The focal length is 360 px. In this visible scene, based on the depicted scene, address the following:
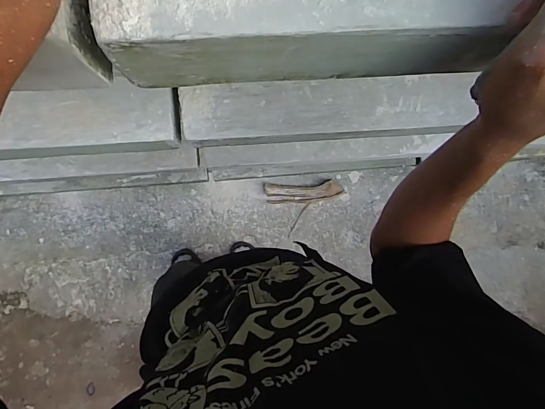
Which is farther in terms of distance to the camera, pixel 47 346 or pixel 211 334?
pixel 47 346

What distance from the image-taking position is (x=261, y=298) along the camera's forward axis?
0.393 metres

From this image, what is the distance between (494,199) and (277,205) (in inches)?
36.99

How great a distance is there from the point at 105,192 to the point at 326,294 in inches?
52.57

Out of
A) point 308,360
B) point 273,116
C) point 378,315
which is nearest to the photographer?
point 308,360

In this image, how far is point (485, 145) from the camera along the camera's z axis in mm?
234

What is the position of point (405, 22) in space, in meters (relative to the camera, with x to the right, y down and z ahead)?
(0.072, -0.098, 0.193)

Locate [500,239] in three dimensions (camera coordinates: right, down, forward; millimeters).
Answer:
(993, 154, 1560)

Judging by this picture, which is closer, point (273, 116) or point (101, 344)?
point (273, 116)

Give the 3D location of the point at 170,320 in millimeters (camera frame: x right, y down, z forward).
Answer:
(-153, 174, 535)

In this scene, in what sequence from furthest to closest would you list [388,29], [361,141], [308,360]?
[361,141] > [308,360] > [388,29]

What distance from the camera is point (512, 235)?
151.4cm

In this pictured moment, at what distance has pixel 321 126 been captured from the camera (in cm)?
47.4

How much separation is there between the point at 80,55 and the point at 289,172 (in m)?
0.859

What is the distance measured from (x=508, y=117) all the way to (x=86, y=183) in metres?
1.010

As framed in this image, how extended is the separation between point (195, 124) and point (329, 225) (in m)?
1.164

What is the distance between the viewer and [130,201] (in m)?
1.482

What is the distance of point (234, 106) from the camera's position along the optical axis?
1.524 feet

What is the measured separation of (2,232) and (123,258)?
1.580 ft

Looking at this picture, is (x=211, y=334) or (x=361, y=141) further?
(x=361, y=141)

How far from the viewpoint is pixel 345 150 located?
0.761 metres

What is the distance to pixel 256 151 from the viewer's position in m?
0.737

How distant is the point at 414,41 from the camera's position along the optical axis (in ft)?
0.689
